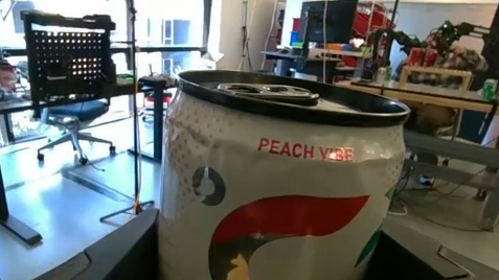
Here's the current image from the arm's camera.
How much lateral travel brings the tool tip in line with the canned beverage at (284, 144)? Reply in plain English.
Roughly 3 mm right for the canned beverage at (284, 144).
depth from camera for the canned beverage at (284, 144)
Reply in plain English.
Looks like 67 mm.
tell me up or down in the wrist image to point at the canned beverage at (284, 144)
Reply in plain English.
Head up to aim at the canned beverage at (284, 144).
